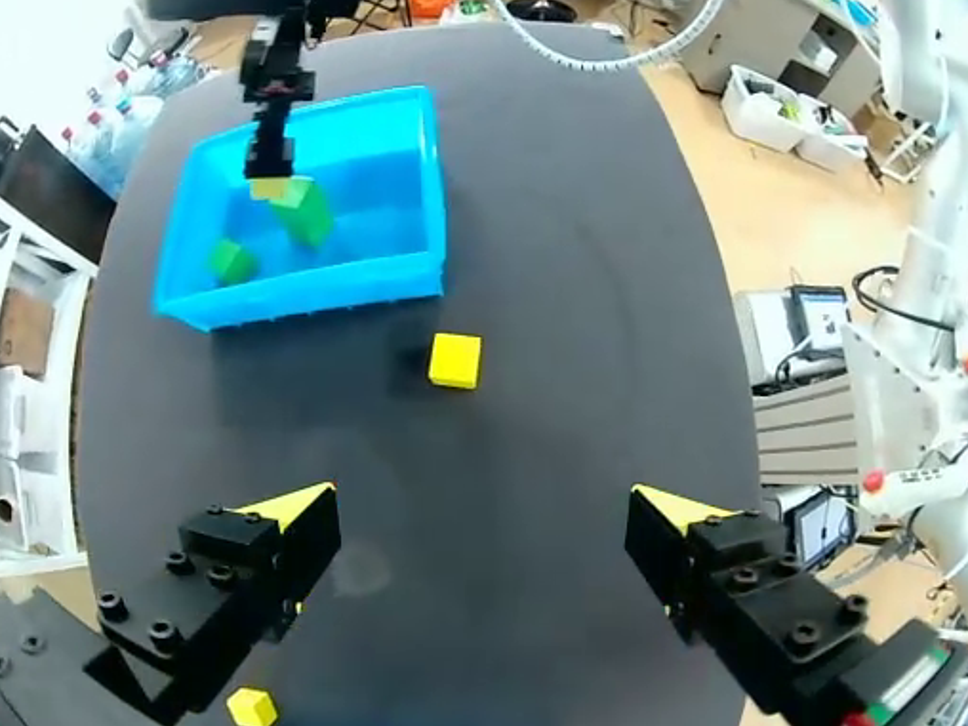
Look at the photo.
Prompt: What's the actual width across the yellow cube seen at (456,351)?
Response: I'd put it at 31 mm.

